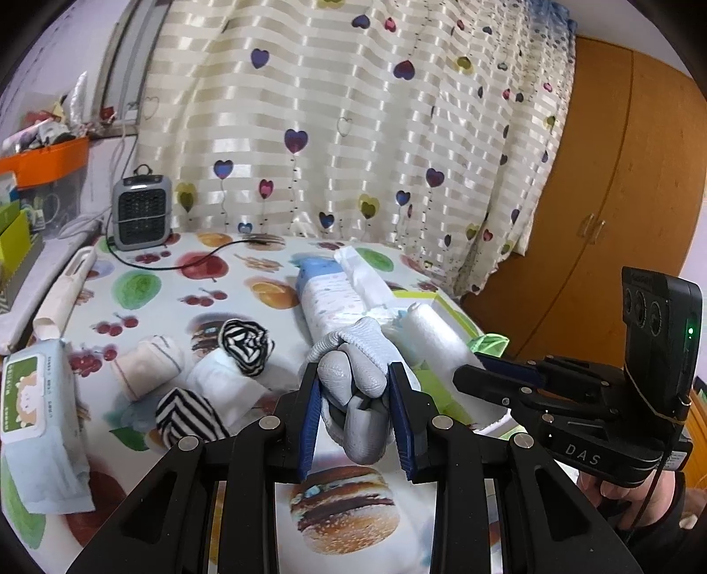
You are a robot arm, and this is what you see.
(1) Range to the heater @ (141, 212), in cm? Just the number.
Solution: 34.7
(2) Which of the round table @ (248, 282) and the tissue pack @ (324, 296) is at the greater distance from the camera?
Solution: round table
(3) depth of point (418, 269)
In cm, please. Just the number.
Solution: 63.7
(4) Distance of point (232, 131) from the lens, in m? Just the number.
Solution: 0.473
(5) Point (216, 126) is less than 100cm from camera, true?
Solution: yes
